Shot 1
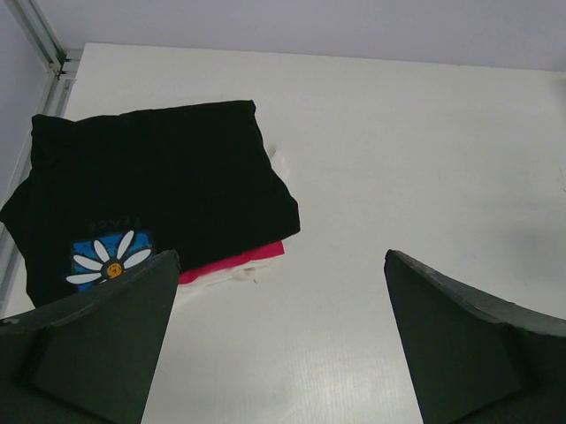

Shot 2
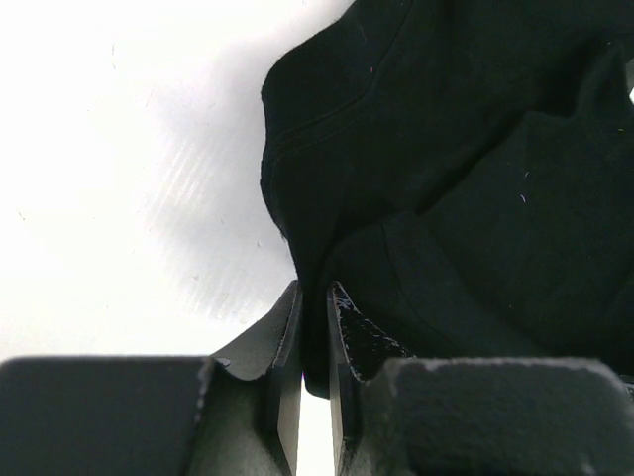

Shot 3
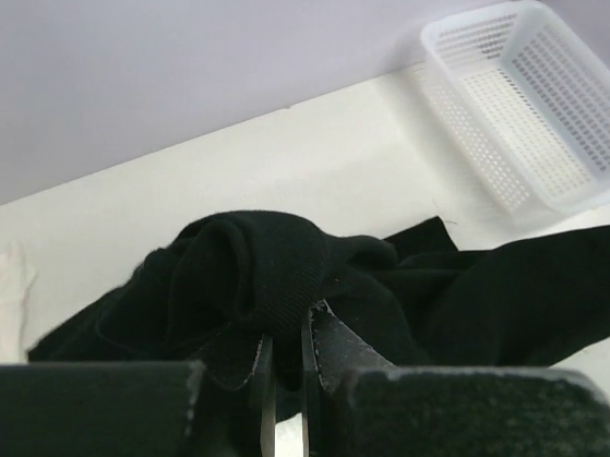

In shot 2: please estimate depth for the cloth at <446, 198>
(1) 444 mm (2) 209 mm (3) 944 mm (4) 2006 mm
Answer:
(2)
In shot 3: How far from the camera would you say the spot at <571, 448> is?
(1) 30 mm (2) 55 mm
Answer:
(1)
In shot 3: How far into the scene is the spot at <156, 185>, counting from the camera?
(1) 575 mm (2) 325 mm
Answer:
(1)
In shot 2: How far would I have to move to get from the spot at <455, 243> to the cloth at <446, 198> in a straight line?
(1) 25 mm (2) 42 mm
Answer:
(1)
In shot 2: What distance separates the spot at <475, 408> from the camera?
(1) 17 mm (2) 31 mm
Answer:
(2)
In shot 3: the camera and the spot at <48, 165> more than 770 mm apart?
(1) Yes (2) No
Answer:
(2)
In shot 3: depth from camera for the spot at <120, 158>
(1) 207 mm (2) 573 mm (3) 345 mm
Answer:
(2)
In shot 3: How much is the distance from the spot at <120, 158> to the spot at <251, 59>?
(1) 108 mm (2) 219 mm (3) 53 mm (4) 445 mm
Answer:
(2)
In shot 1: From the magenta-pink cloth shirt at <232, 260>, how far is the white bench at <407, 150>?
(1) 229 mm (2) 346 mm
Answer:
(2)
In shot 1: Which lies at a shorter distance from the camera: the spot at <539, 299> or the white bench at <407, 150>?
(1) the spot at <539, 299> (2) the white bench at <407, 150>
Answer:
(1)
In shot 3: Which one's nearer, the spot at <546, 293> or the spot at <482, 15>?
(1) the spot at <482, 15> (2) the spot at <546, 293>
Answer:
(2)
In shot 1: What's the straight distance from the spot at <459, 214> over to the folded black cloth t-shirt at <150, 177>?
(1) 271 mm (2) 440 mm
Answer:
(2)
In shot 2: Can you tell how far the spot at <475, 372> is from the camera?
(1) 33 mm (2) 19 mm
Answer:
(1)
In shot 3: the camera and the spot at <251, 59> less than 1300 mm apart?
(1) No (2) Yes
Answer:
(2)
